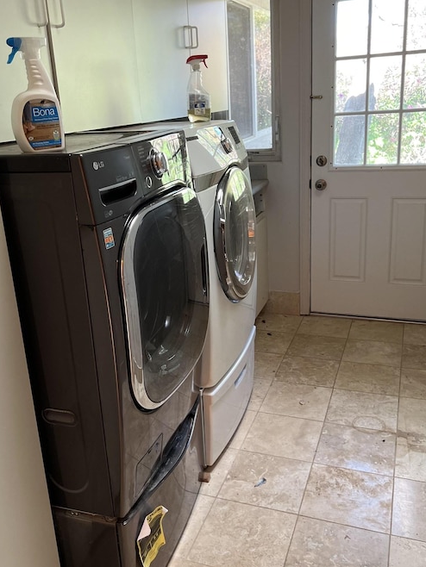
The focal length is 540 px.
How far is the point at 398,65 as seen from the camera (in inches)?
111

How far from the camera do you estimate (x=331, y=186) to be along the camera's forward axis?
3124 millimetres

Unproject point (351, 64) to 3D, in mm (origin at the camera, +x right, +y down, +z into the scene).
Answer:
(743, -1179, 2890)

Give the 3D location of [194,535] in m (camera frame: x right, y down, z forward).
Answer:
(-0.06, 0.81, 1.76)

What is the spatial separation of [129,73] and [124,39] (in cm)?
12

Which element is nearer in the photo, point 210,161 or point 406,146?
point 210,161

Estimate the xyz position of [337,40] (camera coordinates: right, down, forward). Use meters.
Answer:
(0.67, -1.30, 2.87)

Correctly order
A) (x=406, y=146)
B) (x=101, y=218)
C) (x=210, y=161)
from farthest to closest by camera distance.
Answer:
(x=406, y=146), (x=210, y=161), (x=101, y=218)

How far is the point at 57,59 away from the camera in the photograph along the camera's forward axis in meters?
1.60

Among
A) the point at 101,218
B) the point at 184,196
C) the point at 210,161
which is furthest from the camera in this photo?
the point at 210,161

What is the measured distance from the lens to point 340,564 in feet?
5.34

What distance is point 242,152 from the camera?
2.16 metres

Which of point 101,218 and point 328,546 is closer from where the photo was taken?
point 101,218

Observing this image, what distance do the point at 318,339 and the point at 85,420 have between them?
2.00m

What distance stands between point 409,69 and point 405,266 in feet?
3.50

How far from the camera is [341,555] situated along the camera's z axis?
1.66 meters

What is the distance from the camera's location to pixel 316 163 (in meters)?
3.10

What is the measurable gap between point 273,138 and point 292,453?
1.83 metres

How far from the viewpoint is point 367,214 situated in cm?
310

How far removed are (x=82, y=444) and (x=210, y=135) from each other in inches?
43.6

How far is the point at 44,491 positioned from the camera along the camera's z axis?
1358 mm

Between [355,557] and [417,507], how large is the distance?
316mm
